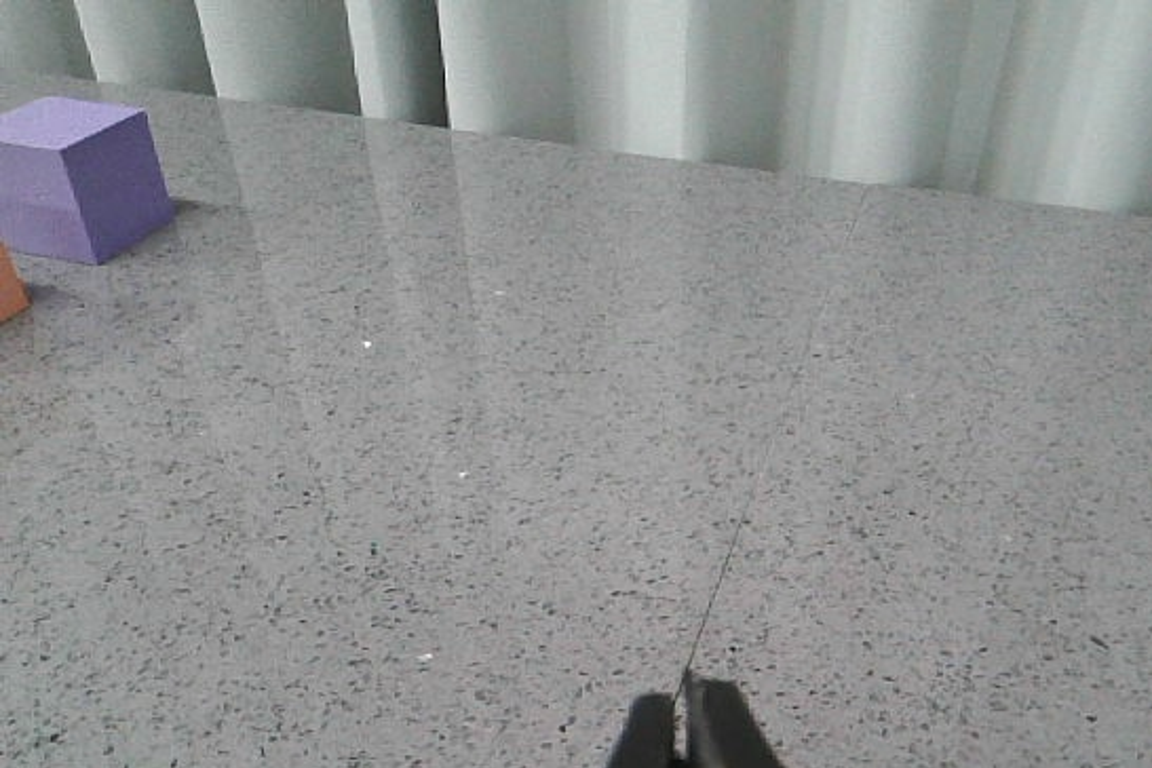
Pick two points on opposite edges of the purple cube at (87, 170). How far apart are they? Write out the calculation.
Physical size ~ 8.2 cm
Edge pixels: (87, 102), (87, 262)
Size in the image = 262 - 102 = 160 px
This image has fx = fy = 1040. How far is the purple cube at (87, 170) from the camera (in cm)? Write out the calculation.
Distance from the camera = focal length * physical size / size in the image = 1040 * 8.2 / 160 = 53.3 cm
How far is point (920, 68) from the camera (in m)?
0.60
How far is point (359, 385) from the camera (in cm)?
44.5
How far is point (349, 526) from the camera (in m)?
0.37
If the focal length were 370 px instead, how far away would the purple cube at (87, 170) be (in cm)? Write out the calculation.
Distance from the camera = focal length * physical size / size in the image = 370 * 8.2 / 160 = 19.0 cm
